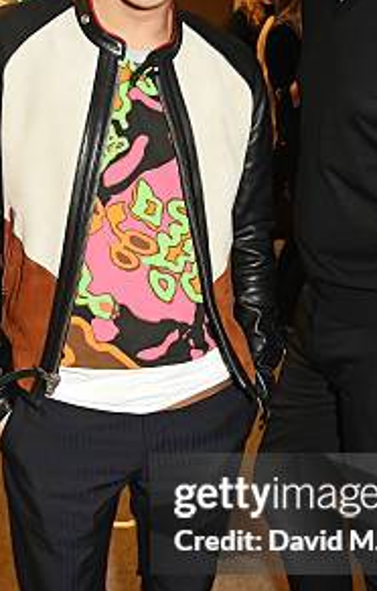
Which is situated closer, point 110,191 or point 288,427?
point 110,191

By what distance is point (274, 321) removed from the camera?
4.87ft

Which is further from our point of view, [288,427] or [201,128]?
[288,427]

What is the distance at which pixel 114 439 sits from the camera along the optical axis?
133 cm

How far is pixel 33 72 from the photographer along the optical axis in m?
1.23

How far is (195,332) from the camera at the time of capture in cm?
134

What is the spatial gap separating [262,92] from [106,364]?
45cm

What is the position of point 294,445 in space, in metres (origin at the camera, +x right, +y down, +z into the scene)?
(0.18, 0.25, 1.59)

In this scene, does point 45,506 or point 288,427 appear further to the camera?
point 288,427

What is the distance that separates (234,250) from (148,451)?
0.33 metres

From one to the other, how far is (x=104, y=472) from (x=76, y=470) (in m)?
0.04

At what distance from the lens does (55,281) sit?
1.28 m

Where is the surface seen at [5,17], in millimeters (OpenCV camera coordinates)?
(-235, -357, 1246)

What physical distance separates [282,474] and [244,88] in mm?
668

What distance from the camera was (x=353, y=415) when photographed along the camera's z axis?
4.72 feet

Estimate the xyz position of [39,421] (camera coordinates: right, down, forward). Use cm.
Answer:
(-21, 17, 133)

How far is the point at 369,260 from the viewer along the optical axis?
137 cm

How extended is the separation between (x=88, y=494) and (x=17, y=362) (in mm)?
212

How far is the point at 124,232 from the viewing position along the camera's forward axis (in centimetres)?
128

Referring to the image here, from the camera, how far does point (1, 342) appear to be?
1362mm

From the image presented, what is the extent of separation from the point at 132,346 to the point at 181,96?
34 cm
